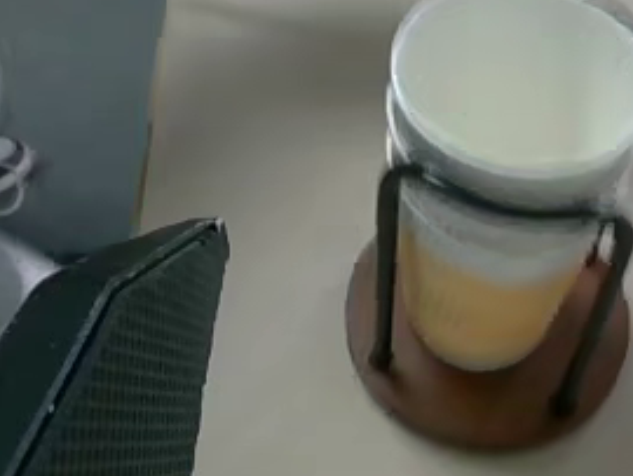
If I'm looking through this camera, how far away is the cups seen at (514, 92)? Measure in centimetres. Answer in JSON.
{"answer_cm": 25.0}
So how far is the cups seen at (514, 92) from the surface at (601, 223)? Measure in centimetres. Answer in JSON.
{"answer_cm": 4.4}
What's the distance from my viewpoint to the surface at (453, 111)? Measure in centimetres. Answer in JSON.
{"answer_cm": 24.9}
Give the depth of the surface at (113, 474) relative to the camera. Measure in centimetres. Answer in JSON.
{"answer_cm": 7.5}
Give me the direct distance from the surface at (453, 111) to the surface at (622, 413). Measure in centimetres. Answer in JSON.
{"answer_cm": 13.2}
